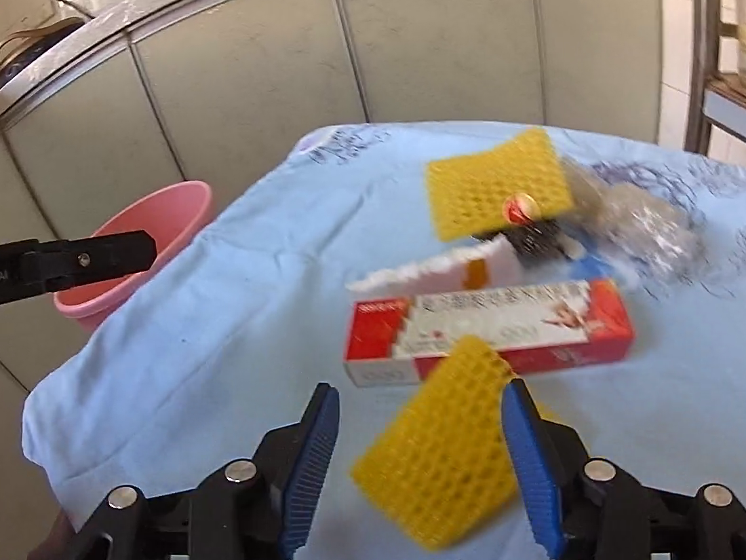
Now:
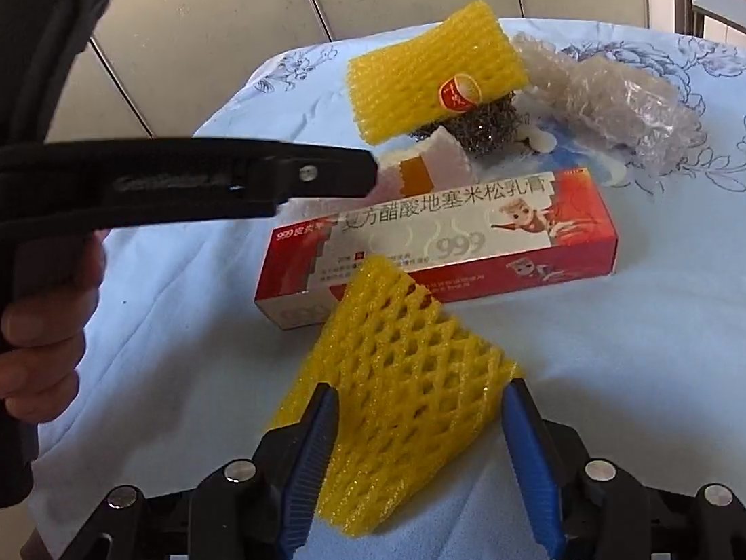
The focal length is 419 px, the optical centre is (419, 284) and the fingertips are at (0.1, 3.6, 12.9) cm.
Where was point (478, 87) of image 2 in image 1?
[536, 207]
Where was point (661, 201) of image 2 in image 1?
[665, 305]
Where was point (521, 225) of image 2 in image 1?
[563, 321]
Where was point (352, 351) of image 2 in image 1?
[428, 411]
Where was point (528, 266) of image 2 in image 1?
[566, 353]
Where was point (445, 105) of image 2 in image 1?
[508, 218]
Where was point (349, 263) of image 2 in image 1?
[429, 340]
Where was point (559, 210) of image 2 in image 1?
[591, 312]
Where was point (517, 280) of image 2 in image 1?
[557, 363]
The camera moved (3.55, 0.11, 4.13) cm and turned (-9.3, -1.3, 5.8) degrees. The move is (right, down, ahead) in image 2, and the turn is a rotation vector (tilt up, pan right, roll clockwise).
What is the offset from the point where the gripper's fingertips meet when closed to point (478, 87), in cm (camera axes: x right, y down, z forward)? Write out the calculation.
Same point in image 1: (536, 207)
Lens distortion: noticeable, but triangulation still works here
Without the rotation = (536, 207) rotated by (9.3, 1.3, -5.8) degrees = (540, 120)
Shift in x = 540 - 478 = 62 px
Pixels from centre = 540 - 419 = 121 px
Depth = (focal length × move right - pixels from centre × move ahead) / shift = (419 × 3.55 - 121 × 4.13) / 62 = (1487.45 - 499.73) / 62 = 987.72 / 62 = 15.9 cm
Right of the camera ≈ 2.5 cm
Down from the camera ≈ -8.2 cm
From the fingertips = (right, down, depth) - fingertips = (2.5, -8.2, 15.9) - (0.1, 3.6, 12.9) = (2.4, -11.8, 3.0) cm
Between the fingers? no
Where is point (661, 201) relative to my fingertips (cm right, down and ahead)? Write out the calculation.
Same point in image 1: (665, 305)
Lens distortion: too large to triangulate
Depth by eye ≈ 15.8 cm
Right of the camera ≈ 10.6 cm
Down from the camera ≈ -3.6 cm
From the fingertips = (right, down, depth) - fingertips = (10.6, -3.6, 15.8) - (0.1, 3.6, 12.9) = (10.5, -7.2, 2.9) cm
Between the fingers? no
